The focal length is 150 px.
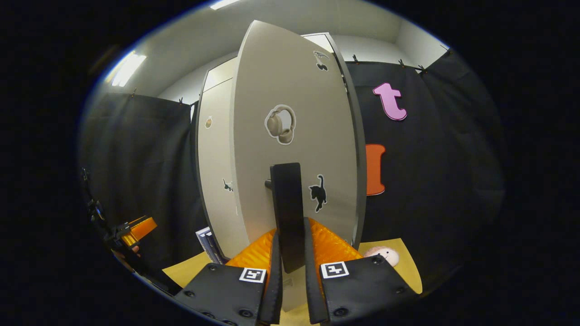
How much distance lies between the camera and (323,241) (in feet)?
0.351

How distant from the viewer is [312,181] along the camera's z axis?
0.573ft

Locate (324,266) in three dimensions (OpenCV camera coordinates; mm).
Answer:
(21, 71, 70)

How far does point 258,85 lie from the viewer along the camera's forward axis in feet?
0.438

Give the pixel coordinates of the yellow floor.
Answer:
(403, 267)

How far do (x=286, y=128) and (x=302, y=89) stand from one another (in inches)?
2.81

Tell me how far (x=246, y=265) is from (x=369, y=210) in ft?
1.836

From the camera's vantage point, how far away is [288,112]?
158 mm

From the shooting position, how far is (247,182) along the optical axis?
12.6 cm

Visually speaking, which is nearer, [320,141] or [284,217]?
[284,217]

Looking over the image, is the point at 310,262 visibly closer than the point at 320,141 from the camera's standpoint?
Yes

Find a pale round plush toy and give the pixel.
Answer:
[383,254]

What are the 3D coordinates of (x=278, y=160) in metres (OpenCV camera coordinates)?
(-0.013, -0.006, 0.149)

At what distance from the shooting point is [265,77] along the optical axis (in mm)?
138

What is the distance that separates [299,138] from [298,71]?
0.380 feet

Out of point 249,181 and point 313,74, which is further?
point 313,74

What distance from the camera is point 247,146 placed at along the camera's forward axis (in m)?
0.127

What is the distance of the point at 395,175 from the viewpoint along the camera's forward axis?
1.474ft

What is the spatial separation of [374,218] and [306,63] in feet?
2.022
